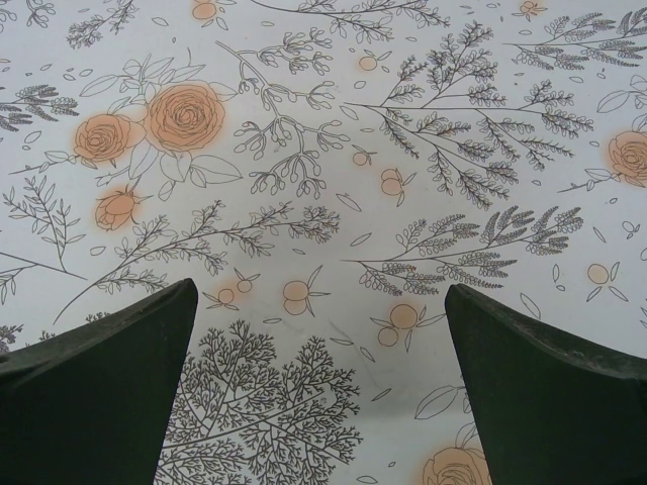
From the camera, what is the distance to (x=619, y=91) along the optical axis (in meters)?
0.20

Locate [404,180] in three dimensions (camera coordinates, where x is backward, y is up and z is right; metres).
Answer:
(-0.188, 0.029, 0.037)

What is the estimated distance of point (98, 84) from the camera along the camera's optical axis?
0.20 metres

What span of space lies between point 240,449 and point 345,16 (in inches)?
8.52

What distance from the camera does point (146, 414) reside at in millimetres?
109

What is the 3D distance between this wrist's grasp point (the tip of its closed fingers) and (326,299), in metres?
0.02

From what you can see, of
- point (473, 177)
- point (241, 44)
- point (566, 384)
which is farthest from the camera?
point (241, 44)

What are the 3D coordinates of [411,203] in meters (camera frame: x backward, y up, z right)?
(-0.184, 0.017, 0.040)

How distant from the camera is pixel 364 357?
0.544ft

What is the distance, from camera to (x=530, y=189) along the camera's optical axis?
0.611ft

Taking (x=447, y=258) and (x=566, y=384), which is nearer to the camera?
(x=566, y=384)

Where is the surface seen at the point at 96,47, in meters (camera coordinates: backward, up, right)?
(-0.208, 0.102, -0.121)

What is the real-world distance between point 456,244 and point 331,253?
0.06 m

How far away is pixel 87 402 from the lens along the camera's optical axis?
0.270 ft

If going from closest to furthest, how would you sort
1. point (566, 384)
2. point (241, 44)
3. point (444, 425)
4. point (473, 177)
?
point (566, 384)
point (444, 425)
point (473, 177)
point (241, 44)

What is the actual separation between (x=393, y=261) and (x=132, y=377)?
11.3cm

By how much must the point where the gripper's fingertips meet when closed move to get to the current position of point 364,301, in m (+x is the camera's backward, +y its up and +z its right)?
(-0.023, -0.007, 0.019)

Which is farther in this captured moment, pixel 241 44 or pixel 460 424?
pixel 241 44

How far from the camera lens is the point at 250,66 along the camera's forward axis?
20.5 centimetres

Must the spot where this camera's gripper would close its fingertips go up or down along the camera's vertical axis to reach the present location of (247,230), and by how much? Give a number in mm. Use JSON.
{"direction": "up", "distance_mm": 24}

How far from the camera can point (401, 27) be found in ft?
0.69

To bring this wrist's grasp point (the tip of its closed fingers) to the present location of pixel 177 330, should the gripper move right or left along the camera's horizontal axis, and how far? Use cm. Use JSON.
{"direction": "left", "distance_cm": 4.7}

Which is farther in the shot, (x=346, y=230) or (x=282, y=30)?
(x=282, y=30)

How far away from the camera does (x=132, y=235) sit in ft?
0.59

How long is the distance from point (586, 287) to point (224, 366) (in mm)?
160

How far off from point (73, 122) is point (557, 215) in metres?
0.24

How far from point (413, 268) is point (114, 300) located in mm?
132
